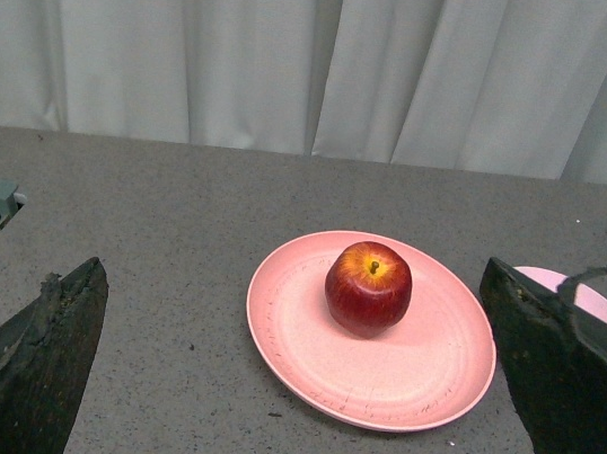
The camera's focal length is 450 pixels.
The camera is 35.5 centimeters above the table.
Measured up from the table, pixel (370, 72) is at 14.8 centimeters.
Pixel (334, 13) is 22.0 centimeters above the table.
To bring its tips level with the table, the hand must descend 28.4 centimeters.
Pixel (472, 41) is 20.5 centimeters above the table.
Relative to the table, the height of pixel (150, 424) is 0.0 centimeters.
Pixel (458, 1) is 25.3 centimeters above the table.
